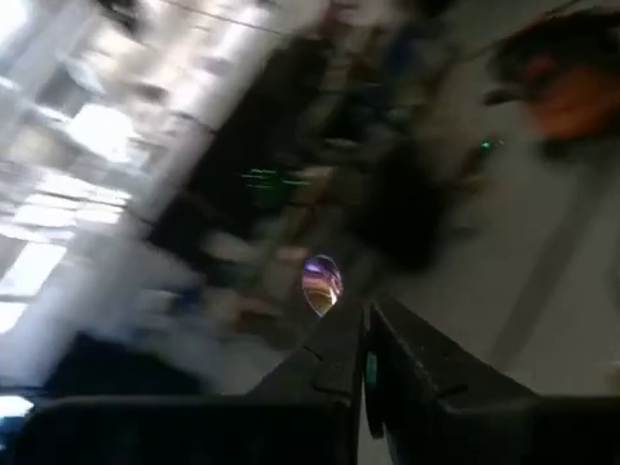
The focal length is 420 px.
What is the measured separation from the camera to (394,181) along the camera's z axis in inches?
119.46

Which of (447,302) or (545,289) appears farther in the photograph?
(447,302)

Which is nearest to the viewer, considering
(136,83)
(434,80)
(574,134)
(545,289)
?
(545,289)

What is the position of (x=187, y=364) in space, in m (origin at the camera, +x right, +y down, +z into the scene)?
(-0.826, 0.900, 2.861)

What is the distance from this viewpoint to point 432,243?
9.681 ft

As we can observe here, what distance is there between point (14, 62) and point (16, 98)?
210mm

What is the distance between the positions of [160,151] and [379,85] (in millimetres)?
1733

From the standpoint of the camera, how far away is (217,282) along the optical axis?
2943 millimetres

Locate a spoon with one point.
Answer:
(323,283)

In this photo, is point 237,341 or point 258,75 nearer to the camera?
point 237,341

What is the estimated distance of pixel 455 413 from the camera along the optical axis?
2.01 inches

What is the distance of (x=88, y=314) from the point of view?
9.414 ft

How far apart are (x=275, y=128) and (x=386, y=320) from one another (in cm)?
319.5

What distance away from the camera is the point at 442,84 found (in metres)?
3.307

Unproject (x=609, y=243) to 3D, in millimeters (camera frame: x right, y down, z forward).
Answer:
(1279, 47, 1719)

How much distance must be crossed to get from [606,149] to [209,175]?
2.446 m

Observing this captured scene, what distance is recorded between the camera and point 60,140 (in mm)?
2816

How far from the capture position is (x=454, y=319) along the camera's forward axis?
2287mm
